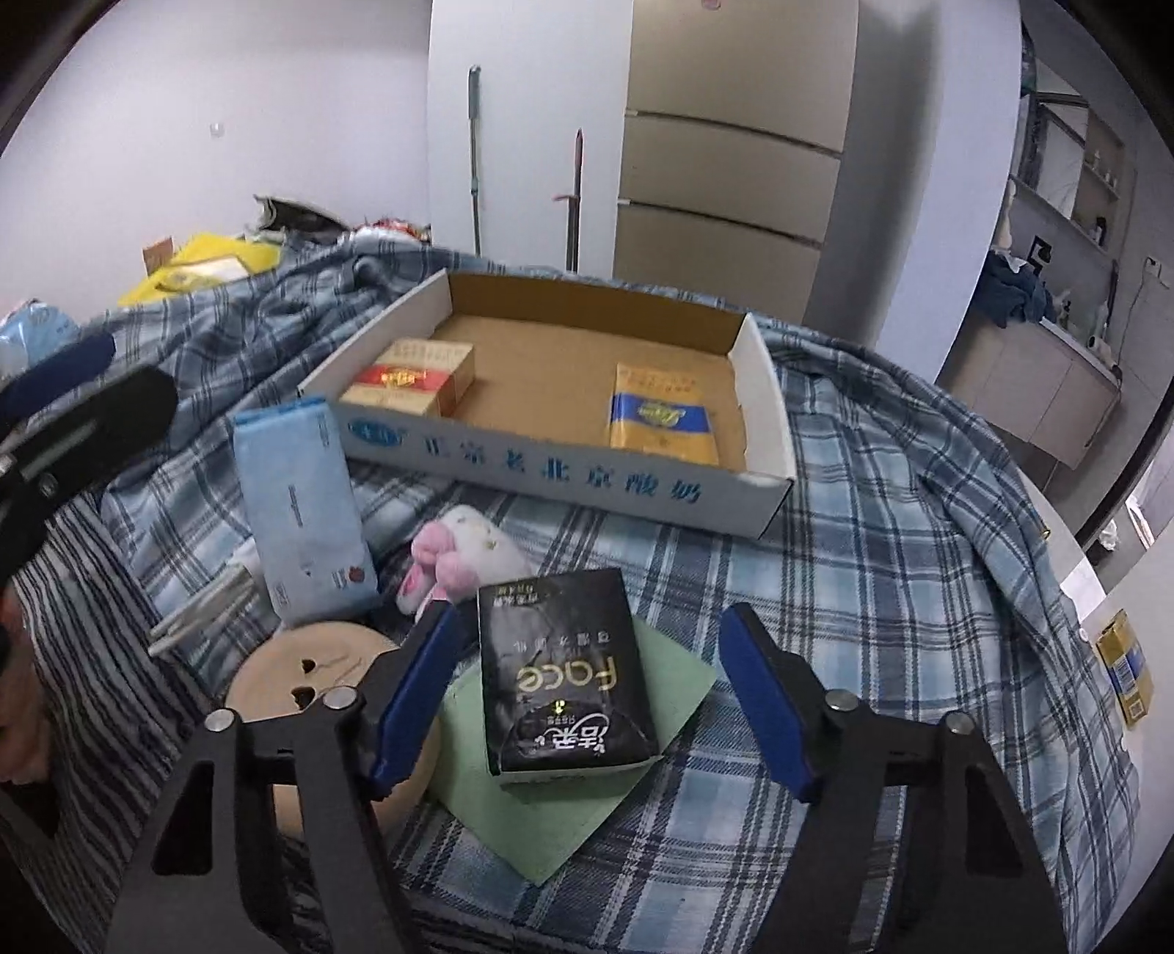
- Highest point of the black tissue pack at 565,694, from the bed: 3.3 cm
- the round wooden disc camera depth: 11.9 cm
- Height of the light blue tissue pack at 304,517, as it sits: 6.9 cm
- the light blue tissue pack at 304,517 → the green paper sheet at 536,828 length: 12.8 cm
